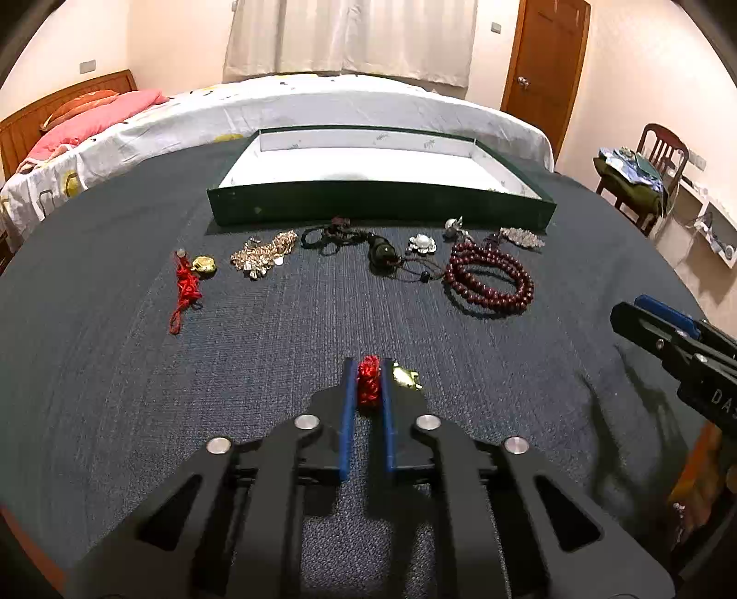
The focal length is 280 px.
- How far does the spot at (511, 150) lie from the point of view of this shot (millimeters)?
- 607 millimeters or so.
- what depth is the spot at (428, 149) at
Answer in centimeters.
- 38.2 centimeters from the camera.
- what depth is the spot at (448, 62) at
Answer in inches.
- About 55.7 inches.
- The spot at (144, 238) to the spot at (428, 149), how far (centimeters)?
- Roughly 38.8 centimeters.
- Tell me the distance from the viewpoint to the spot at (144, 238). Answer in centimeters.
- Looks like 19.8 centimeters.
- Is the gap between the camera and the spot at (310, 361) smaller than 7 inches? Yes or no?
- yes
